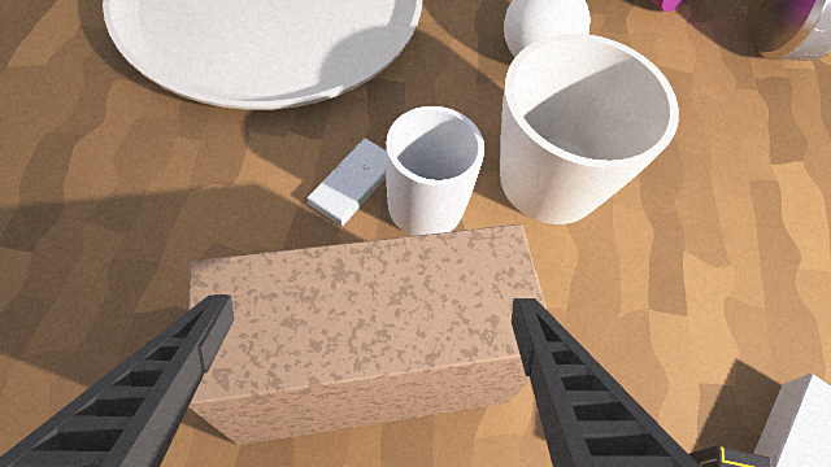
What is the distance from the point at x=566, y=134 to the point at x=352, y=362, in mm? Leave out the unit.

227

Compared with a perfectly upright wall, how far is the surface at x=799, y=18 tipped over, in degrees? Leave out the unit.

0

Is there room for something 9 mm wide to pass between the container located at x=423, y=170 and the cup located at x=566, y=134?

Yes.

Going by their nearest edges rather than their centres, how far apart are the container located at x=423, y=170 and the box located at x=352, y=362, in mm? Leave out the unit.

42

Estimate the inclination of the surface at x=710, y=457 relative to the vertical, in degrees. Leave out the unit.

1

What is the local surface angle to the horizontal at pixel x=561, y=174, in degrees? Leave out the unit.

82

